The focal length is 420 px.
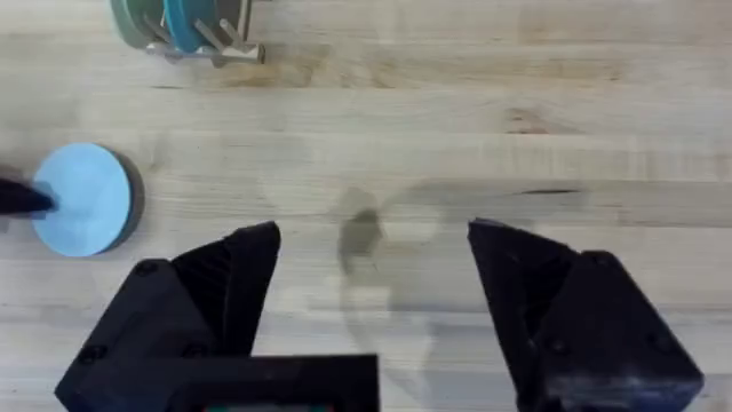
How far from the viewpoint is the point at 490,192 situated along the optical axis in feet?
1.377

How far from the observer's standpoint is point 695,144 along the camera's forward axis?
41.3 centimetres

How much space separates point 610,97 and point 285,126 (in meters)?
0.329

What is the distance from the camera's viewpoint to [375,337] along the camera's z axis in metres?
0.418

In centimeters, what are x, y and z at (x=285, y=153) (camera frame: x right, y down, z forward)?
(-8.8, -4.7, 42.9)

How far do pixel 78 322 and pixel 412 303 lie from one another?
0.343 meters

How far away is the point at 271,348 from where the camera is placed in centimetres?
42.2

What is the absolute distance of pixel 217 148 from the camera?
0.432m

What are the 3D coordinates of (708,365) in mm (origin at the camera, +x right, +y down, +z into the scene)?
(327, 161, 405)

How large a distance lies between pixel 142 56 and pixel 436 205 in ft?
1.128

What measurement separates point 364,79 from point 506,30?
0.500ft

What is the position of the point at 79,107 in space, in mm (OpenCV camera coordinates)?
(-307, -98, 439)

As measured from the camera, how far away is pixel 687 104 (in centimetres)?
41.5

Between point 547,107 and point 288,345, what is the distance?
0.353 metres

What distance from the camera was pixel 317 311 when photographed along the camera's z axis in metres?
0.421

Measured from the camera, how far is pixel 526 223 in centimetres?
41.7

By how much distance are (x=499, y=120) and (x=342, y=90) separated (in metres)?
0.162

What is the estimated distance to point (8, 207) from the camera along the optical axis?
38.2cm
